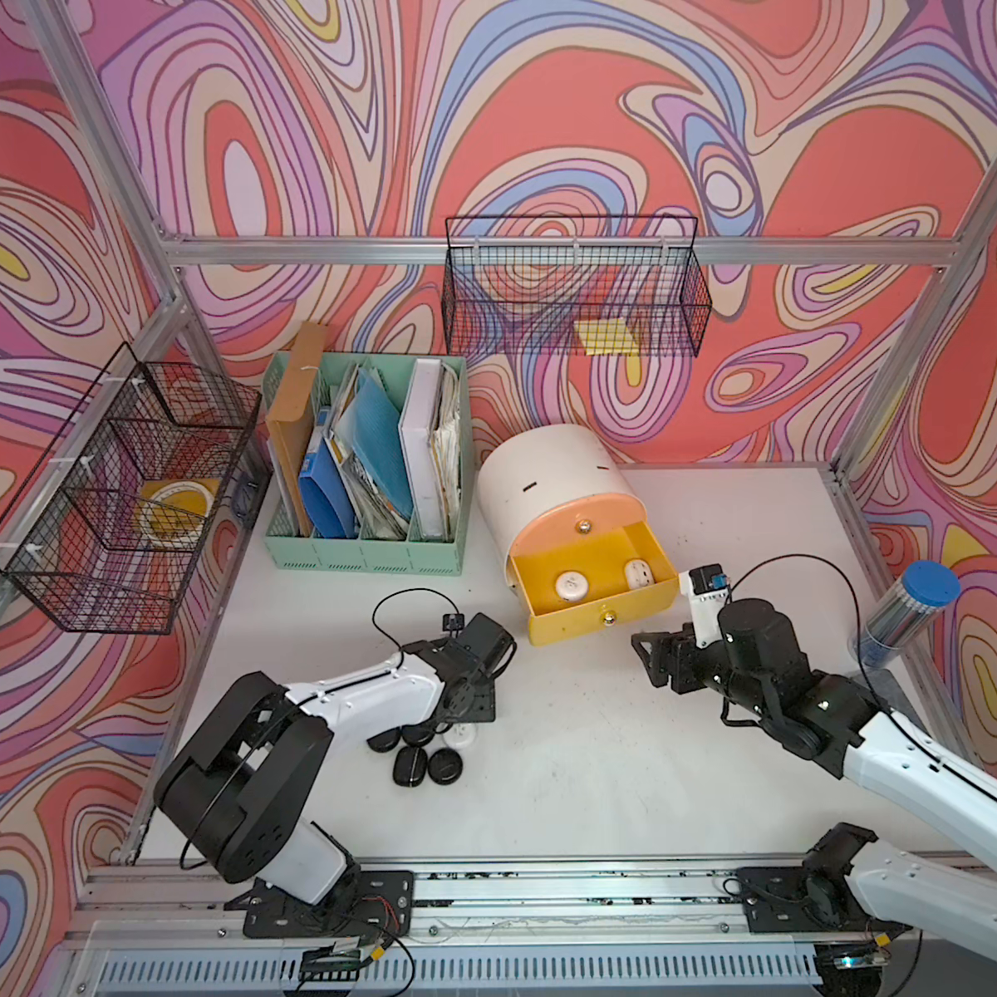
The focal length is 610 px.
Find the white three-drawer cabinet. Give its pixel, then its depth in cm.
(523, 473), 92.6 cm
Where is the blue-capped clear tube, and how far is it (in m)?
(922, 589), 0.811 m
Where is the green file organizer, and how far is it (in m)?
(450, 557), 1.017 m
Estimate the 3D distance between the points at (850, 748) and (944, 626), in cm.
58.9
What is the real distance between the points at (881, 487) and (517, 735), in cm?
82.2
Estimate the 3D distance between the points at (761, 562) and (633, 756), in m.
0.356
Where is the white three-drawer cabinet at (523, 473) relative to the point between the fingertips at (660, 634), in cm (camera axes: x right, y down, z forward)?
-18.1, -22.4, 11.7
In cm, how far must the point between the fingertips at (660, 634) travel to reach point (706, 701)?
12.3
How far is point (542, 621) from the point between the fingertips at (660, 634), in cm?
15.7
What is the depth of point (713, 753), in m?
0.878
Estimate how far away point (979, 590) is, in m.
0.898
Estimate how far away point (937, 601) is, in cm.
80.7
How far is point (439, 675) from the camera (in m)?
0.629
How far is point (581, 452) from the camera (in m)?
0.925
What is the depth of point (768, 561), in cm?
69.2
